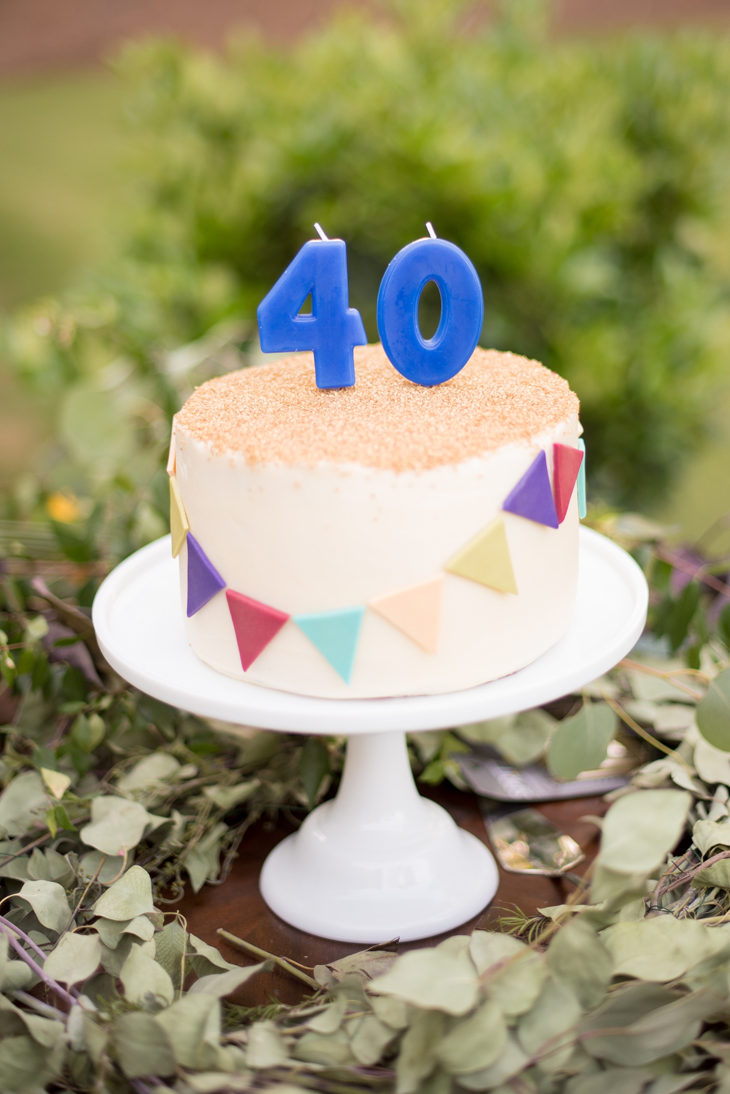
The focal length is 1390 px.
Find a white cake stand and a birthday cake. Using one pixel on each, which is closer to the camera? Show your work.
White cake stand: at (377, 794), depth: about 69.0 cm
Birthday cake: at (378, 525), depth: about 57.6 cm
Compare the depths: 57.6 < 69.0
Closer: birthday cake
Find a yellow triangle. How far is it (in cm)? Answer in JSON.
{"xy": [486, 559], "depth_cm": 58.9}
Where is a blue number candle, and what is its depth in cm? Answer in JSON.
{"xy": [323, 316], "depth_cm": 63.5}
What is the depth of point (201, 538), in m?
0.62
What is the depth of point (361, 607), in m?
0.58
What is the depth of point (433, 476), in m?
0.57
